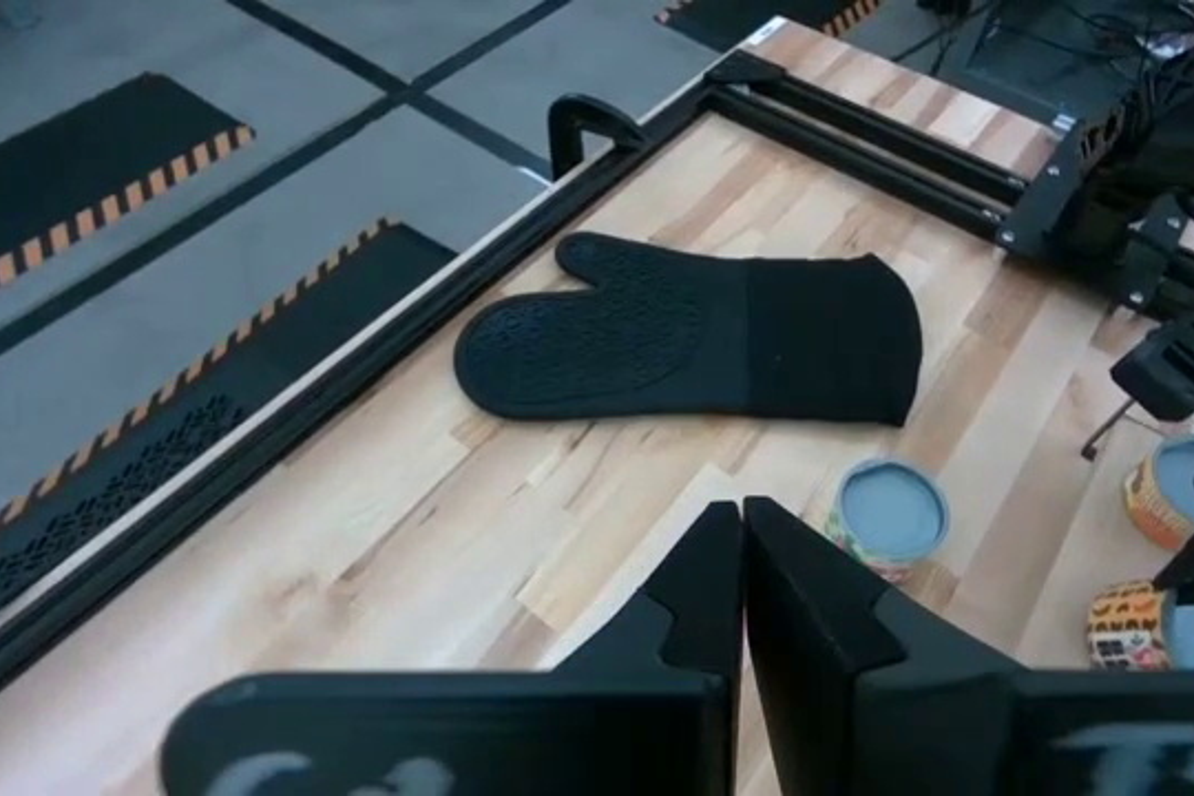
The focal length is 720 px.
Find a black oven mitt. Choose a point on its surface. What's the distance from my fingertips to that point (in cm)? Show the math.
Where the fingertips would meet: at (739, 530), depth ≈ 11.0 cm
Black oven mitt: at (688, 341), depth ≈ 52.7 cm
Forward = object depth − fingertip depth = 52.7 − 11.0 = 41.7 cm
Right of the fingertips ≈ 0.2 cm
Down from the fingertips ≈ -6.6 cm
Distance = √(forward² + right² + down²) = √(41.7² + 0.2² + (-6.6)²) = 42.2 cm
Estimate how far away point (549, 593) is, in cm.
43.8
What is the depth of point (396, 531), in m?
0.457
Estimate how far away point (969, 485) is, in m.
0.486
